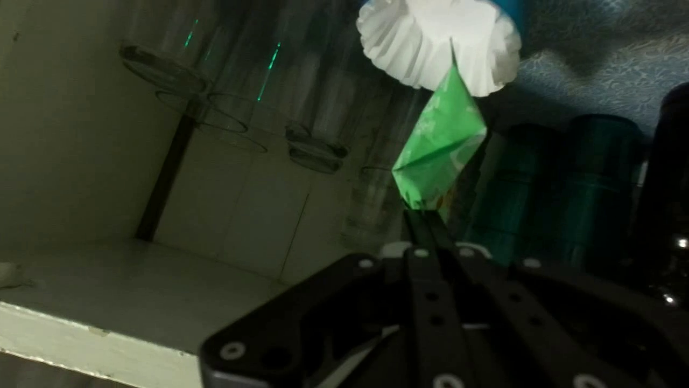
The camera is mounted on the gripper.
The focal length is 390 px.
**Question:** 70cm: is point 610,178 farther than that from the camera? Yes or no?
**Answer:** no

**Question:** 5cm: is point 317,297 farther than that from the camera? Yes or no?
**Answer:** yes

**Question:** 70cm: is point 434,64 farther than that from the camera? Yes or no?
**Answer:** no

**Question:** 90cm: is point 109,188 farther than that from the camera? Yes or no?
**Answer:** no

**Question:** 40cm: is point 15,289 farther than that from the camera? Yes or no?
**Answer:** no

**Question:** 20cm: is point 393,23 farther than that from the camera? Yes or no?
**Answer:** yes

**Question:** how far away is point 261,62 from the camera in this shot
(in cm) Reply in plain English.
**Answer:** 32.6cm or so.

